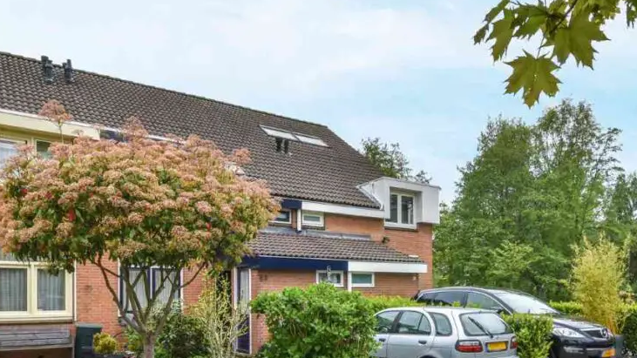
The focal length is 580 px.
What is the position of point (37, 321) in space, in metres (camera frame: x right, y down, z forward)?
(-6.59, 3.36, 13.77)

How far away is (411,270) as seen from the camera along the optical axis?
19.4m

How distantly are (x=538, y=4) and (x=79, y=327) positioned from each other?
13680 mm

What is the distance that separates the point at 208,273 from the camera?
30.4ft

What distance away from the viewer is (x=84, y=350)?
1374cm

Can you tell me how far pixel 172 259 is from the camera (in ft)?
27.6

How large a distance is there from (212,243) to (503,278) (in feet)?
88.8

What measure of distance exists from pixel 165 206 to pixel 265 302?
2.32 metres

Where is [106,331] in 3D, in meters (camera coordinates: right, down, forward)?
(-5.30, 3.83, 14.62)

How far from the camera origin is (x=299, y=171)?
836 inches

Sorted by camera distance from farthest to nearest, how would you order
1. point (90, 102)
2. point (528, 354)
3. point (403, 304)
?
point (90, 102), point (403, 304), point (528, 354)

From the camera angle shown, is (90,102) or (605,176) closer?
(90,102)

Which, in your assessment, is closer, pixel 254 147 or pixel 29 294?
pixel 29 294

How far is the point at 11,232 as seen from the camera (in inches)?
311

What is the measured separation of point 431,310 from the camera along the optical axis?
36.9 ft

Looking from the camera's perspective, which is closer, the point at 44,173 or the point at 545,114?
the point at 44,173

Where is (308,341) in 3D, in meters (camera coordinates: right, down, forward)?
(-0.16, 2.48, 8.76)

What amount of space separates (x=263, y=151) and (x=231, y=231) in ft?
41.7

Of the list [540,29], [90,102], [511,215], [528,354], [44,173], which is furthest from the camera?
[511,215]

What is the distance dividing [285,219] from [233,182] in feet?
30.9

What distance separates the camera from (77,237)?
7.83 metres

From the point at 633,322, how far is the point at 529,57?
50.7ft

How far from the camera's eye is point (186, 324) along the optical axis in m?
10.4
